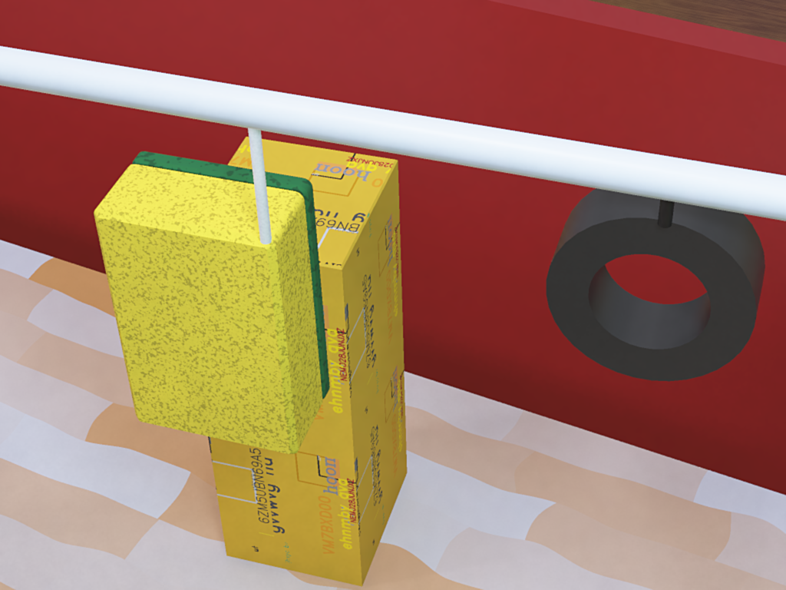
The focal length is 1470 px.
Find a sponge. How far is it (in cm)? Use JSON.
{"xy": [216, 299], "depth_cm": 43.2}
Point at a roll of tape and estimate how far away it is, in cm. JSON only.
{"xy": [647, 326], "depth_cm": 40.0}
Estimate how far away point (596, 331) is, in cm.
39.5
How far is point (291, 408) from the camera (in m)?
0.455
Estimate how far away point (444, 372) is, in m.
0.906
